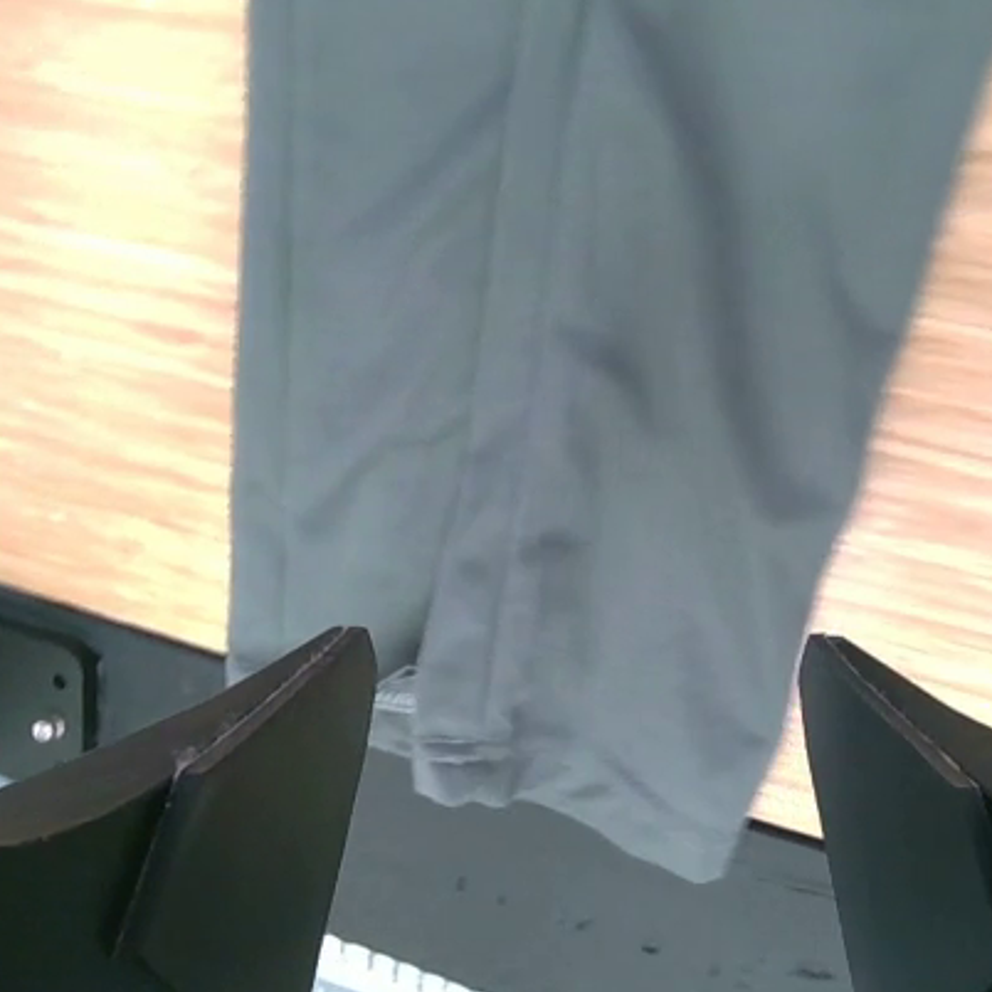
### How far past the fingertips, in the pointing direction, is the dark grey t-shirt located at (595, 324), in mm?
150 mm

